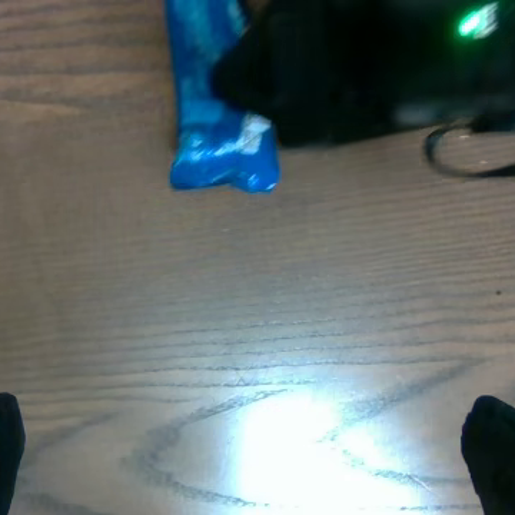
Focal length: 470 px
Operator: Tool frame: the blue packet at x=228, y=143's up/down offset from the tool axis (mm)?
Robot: 21 up
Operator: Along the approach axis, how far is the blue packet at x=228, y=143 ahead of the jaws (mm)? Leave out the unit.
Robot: 168
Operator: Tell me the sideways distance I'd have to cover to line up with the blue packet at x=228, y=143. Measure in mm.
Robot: 5 to the left
